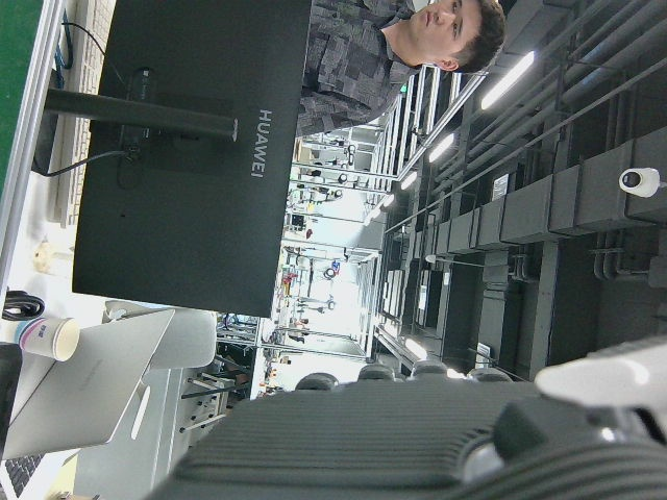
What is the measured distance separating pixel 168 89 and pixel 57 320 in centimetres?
39.9

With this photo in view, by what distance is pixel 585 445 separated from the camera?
0.229 feet

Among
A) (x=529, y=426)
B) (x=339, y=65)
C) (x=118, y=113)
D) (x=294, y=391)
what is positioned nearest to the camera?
(x=529, y=426)

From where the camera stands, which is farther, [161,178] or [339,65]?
[339,65]

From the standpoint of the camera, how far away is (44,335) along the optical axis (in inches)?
29.26

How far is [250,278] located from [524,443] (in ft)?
2.209

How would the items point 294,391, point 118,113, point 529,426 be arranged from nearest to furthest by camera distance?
point 529,426 < point 294,391 < point 118,113

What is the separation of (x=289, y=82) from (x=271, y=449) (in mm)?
714

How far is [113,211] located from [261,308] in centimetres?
27.0

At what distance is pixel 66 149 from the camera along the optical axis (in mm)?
785

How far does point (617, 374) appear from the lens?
0.279ft

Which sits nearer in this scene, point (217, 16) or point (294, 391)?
point (294, 391)

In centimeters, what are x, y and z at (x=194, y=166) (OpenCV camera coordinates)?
(-21.3, -13.3, 73.2)

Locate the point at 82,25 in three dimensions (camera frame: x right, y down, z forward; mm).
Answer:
(-410, -372, 783)

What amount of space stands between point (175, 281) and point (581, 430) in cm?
71.8

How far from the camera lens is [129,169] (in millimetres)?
735

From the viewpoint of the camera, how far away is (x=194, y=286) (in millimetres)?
734

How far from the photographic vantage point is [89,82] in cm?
82.0

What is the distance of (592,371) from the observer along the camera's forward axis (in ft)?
0.288

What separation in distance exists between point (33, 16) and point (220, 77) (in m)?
0.363

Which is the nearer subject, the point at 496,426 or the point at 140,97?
the point at 496,426

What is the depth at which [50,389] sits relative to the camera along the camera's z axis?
826 millimetres

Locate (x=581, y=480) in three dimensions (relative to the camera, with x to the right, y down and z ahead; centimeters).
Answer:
(3.3, 3.1, 6.5)
